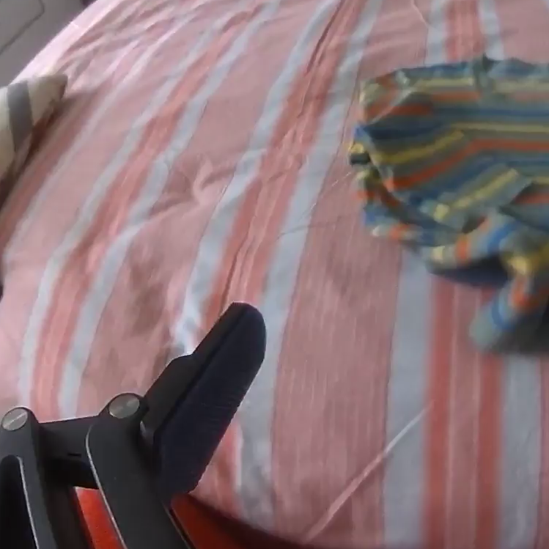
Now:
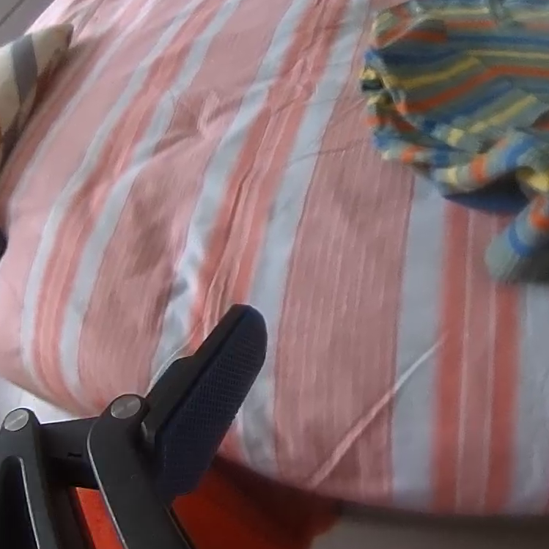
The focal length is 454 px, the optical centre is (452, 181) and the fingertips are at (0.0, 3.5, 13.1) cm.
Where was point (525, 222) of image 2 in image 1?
[507, 300]
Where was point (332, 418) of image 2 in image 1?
[327, 477]
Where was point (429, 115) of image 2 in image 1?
[416, 191]
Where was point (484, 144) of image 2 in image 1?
[468, 222]
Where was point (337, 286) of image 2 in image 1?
[330, 357]
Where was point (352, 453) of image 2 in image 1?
[346, 510]
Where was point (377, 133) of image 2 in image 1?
[366, 208]
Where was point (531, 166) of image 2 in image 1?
[511, 249]
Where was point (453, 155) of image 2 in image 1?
[439, 234]
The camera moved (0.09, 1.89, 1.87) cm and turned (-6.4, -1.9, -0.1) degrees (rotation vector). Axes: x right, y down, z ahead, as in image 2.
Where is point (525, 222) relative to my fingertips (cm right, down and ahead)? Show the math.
Same point in image 1: (507, 300)
Lens distortion: too large to triangulate
Estimated depth ≈ 25.4 cm
Right of the camera = (x - centre x) · depth / focal length = (525 - 452) · 25.4 / 454 = 4.1 cm
Down from the camera = (y - centre y) · depth / focal length = (222 - 181) · 25.4 / 454 = 2.3 cm
From the fingertips = (right, down, depth) - fingertips = (4.1, 2.3, 25.4) - (0.0, 3.5, 13.1) = (4.1, -1.2, 12.3) cm
Would the fingertips close on that exact spot? no
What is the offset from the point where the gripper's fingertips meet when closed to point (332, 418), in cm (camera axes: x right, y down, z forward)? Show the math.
Same point in image 1: (327, 477)
Lens distortion: too large to triangulate
Estimated depth ≈ 25.3 cm
Right of the camera ≈ -7.6 cm
Down from the camera ≈ 15.0 cm
From the fingertips = (right, down, depth) - fingertips = (-7.6, 15.0, 25.3) - (0.0, 3.5, 13.1) = (-7.6, 11.5, 12.2) cm
Would the fingertips close on that exact spot? no
